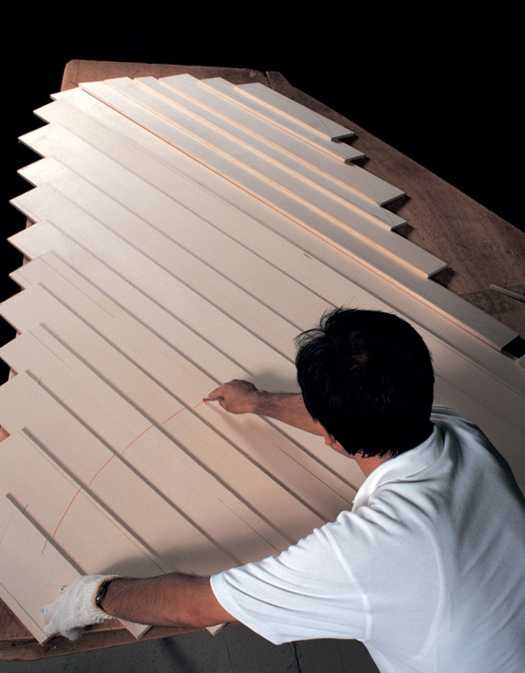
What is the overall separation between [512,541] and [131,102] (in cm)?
257

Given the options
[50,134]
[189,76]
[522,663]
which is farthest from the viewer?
[189,76]

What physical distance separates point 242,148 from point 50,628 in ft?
6.79

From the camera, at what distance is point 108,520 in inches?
55.7

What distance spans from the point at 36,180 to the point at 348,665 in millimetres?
2398

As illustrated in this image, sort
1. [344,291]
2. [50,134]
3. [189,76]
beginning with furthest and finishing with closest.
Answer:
[189,76] → [50,134] → [344,291]

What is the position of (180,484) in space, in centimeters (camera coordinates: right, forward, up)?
(-22, 150, -40)

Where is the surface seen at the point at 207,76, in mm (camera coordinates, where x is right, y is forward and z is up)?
(-315, 3199, 1489)

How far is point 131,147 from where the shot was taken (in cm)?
251

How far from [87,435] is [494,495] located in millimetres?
1062

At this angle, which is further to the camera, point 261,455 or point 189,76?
point 189,76

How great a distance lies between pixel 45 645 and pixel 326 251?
1.57 metres

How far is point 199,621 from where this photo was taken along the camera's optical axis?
1.13 m

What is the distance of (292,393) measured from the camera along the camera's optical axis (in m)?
1.63

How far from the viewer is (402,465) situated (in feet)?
3.62

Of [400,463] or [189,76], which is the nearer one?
[400,463]

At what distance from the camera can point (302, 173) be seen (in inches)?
98.2

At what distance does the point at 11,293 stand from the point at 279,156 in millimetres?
1815

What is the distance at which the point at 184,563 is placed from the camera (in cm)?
137

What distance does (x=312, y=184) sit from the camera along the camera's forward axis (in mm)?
2455

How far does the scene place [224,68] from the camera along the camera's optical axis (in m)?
3.31

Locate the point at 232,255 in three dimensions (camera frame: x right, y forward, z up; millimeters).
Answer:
(-114, 2111, 306)

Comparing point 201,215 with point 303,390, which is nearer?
point 303,390
